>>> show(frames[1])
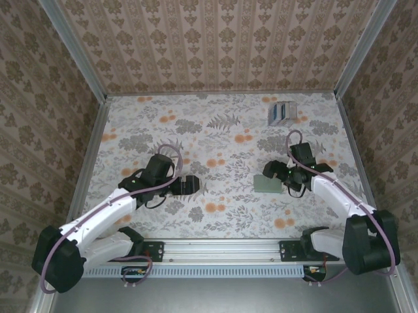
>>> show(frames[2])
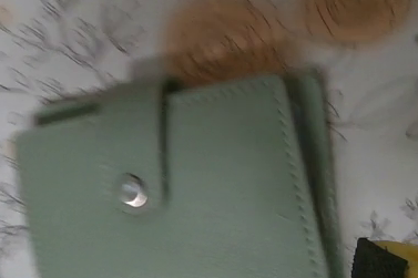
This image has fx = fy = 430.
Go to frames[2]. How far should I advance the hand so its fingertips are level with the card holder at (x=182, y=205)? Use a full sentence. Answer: Projected onto the approach axis, the distance from the fingertips to the card holder at (x=182, y=205) comes to 3.6 cm.
